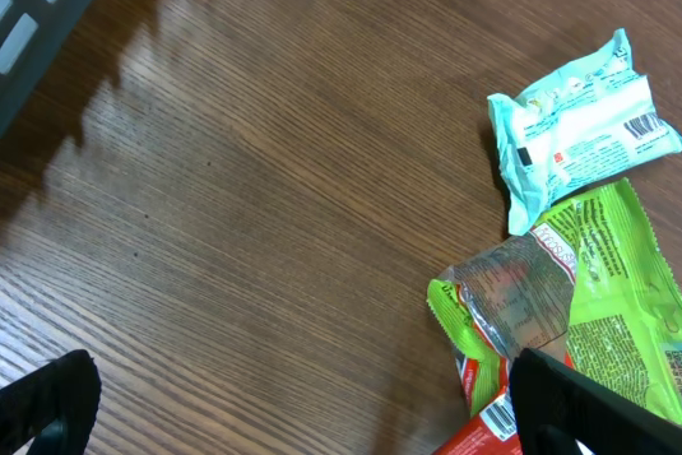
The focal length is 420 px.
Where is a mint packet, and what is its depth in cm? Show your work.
Location: (581, 130)
Edges: (498, 169), (650, 89)
Apparent span = √((650 - 498)² + (169 - 89)²) = 172 px
Physical span ≈ 10.3 cm
Distance = focal length · physical span / apparent span = 420 · 10.3 / 172 = 25.2 cm
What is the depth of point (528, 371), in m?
0.089
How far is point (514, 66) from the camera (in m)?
0.258
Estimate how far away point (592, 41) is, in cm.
26.4
